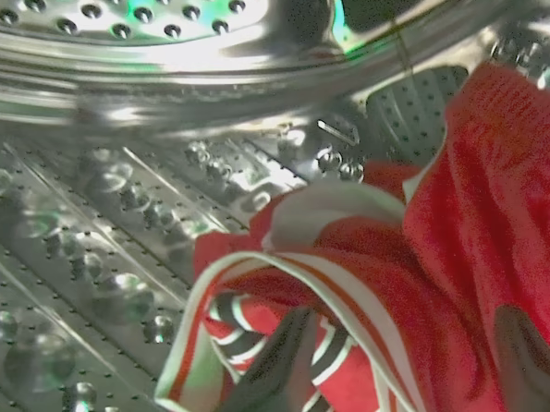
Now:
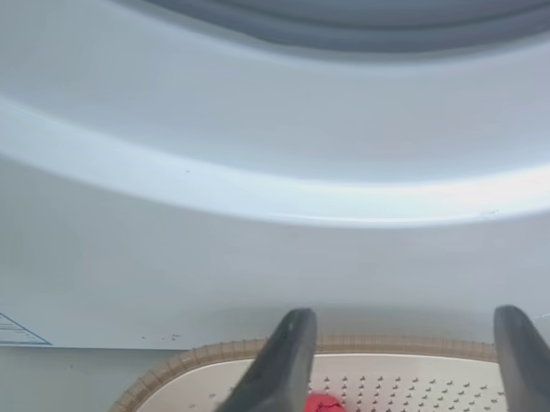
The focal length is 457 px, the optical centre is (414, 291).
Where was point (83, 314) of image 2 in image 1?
out of view
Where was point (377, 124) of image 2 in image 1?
out of view
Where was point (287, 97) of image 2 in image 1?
out of view
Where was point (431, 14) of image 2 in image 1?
out of view
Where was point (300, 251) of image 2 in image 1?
out of view
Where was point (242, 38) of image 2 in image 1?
out of view
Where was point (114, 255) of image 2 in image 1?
out of view
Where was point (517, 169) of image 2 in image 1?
out of view
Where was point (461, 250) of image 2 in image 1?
out of view
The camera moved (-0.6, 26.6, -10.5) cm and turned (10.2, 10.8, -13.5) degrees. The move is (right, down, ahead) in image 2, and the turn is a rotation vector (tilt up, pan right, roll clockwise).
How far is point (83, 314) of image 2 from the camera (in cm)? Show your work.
Match in image 1: out of view, so can't triangulate
Estimated depth ≈ 31.6 cm
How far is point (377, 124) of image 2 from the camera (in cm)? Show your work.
Match in image 1: out of view, so can't triangulate
Estimated depth ≈ 20.0 cm
